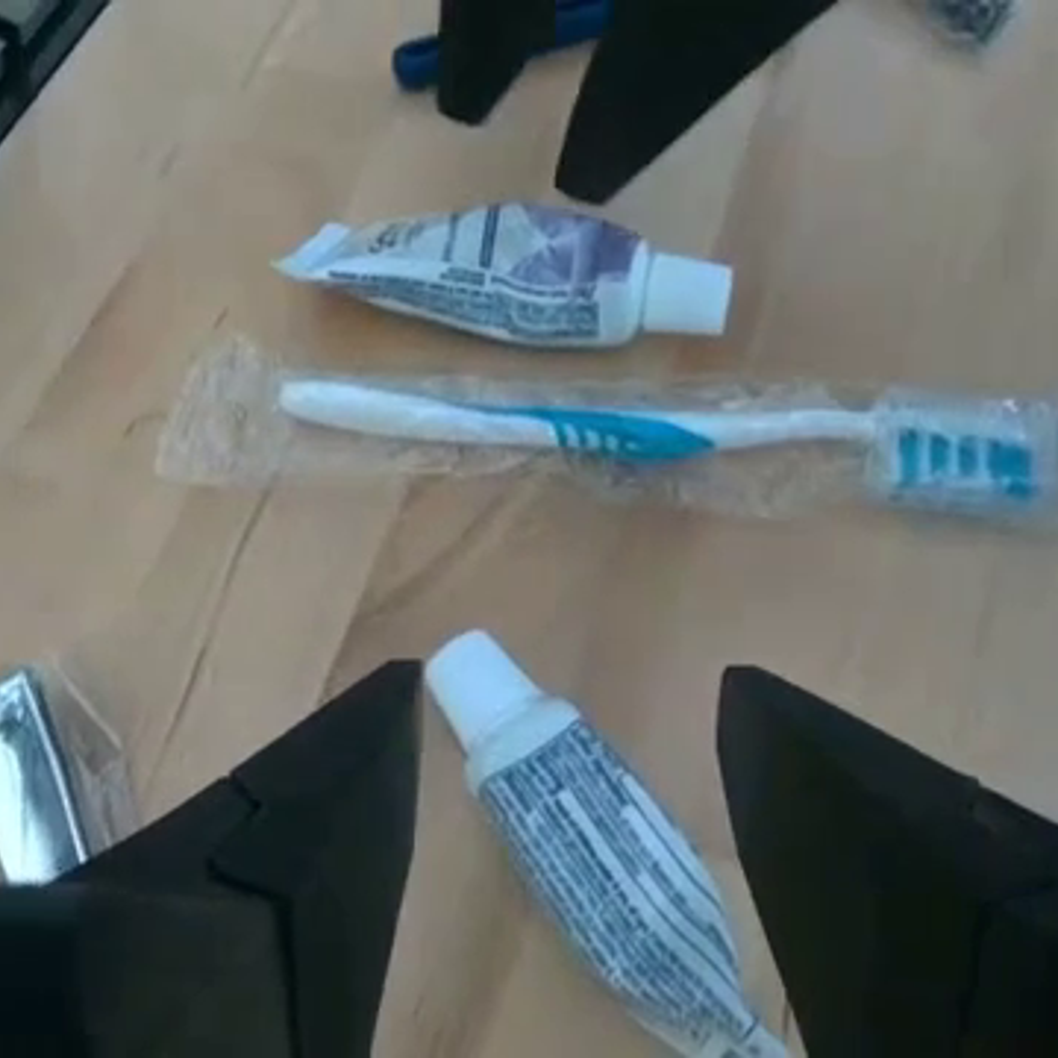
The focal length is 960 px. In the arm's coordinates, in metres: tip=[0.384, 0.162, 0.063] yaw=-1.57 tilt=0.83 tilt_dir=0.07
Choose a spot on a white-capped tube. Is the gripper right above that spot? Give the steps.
White-capped tube: at (568, 809)
Where the gripper would land: (586, 796)
Offset right in the image ~ -0.003 m
Offset up in the image ~ -0.002 m
Image right, in the arm's axes = (cos(yaw), sin(yaw)) = (cos(-1.57), sin(-1.57)) = (0.001, -1.000)
Image up, in the arm's axes = (-sin(yaw), cos(yaw)) = (1.000, 0.001)
Move = offset right * image right + offset up * image up = -0.003 * (0.001, -1.000) + (-0.002) * (1.000, 0.001) = (-0.002, 0.003) m
Target = tip + move = (0.384, 0.162) + (-0.002, 0.003) = (0.382, 0.165) m
Distance to move = sqrt((-0.002)**2 + 0.003**2) = 0.004 m
Lined up (within 0.02 m)? 0.004 < 0.02, so yes
